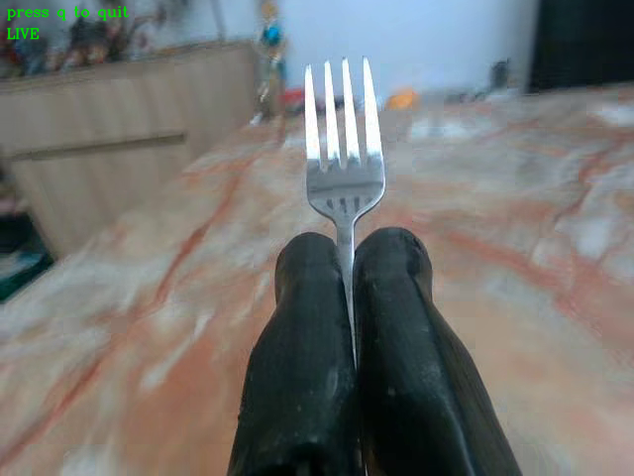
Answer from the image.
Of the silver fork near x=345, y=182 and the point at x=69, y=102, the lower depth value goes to the silver fork near x=345, y=182.
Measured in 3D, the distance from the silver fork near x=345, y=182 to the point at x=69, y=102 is 108.2 cm.
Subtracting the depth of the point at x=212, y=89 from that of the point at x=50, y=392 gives -79.6 cm.
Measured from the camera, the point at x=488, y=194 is 42.2 cm away.
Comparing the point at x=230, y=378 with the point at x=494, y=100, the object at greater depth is the point at x=494, y=100.
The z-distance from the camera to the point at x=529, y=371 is 21.9 cm.
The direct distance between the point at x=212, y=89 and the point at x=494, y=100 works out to 68.4 cm.
